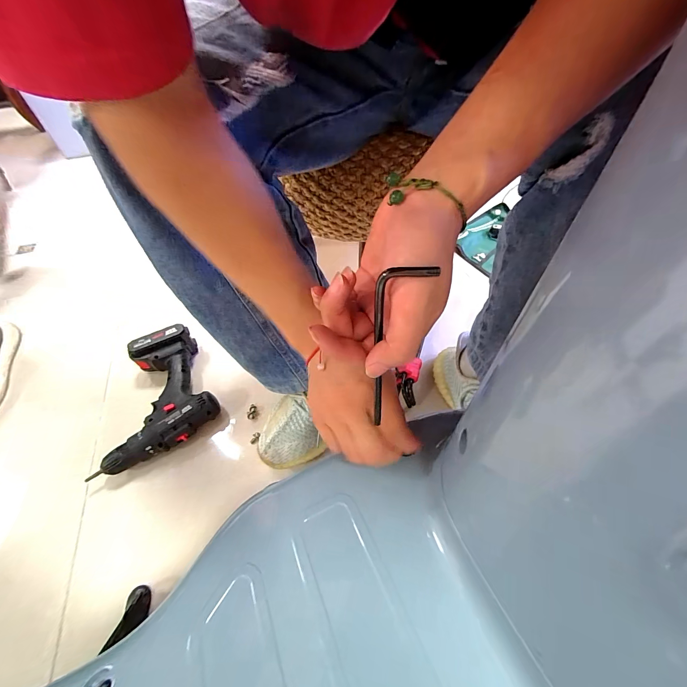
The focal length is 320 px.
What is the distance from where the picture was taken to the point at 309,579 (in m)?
0.229

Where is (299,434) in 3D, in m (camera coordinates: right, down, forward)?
(-0.065, 0.134, 0.472)

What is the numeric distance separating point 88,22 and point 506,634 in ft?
1.329

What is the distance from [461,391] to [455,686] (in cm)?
34.9

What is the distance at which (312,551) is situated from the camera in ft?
0.788

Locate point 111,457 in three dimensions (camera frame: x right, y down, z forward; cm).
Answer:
(-34.7, 17.0, 47.7)

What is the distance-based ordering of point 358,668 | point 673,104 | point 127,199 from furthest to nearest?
1. point 127,199
2. point 358,668
3. point 673,104

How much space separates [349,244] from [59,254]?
880 millimetres

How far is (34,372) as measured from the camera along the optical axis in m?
0.663

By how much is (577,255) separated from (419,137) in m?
0.386

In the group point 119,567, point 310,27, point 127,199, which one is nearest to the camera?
point 310,27

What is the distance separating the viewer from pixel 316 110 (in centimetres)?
36.3

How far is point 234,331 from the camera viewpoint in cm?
39.5

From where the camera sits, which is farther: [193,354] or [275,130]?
[193,354]

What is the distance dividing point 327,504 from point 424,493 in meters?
0.079

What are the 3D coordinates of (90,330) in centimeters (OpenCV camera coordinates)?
(-68.0, -3.5, 85.6)

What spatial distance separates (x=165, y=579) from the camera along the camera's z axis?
41.7 centimetres

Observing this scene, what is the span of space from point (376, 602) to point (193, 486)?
0.376 metres

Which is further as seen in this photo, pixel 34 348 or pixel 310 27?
pixel 34 348

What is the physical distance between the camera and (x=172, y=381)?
1.821ft

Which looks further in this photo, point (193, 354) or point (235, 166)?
point (193, 354)

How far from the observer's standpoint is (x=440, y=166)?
0.180 metres

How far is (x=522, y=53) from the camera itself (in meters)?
0.166
